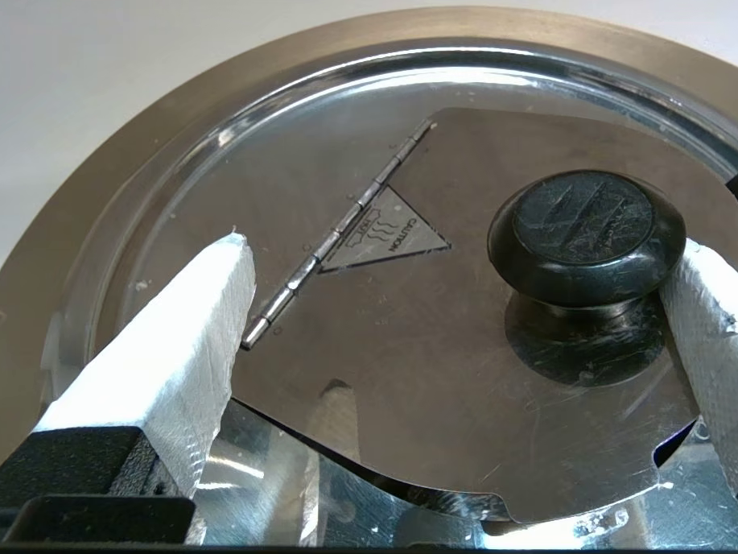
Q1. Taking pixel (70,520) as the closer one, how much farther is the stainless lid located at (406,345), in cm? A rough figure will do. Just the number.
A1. 8

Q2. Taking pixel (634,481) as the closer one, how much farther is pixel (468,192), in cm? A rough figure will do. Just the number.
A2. 7

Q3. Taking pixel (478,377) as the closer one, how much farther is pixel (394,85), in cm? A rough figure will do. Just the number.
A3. 8

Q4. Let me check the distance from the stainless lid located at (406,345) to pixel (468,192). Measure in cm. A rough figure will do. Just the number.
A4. 6

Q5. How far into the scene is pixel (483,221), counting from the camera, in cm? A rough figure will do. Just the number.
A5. 17

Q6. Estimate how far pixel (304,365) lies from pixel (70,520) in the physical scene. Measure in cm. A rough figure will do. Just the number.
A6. 9

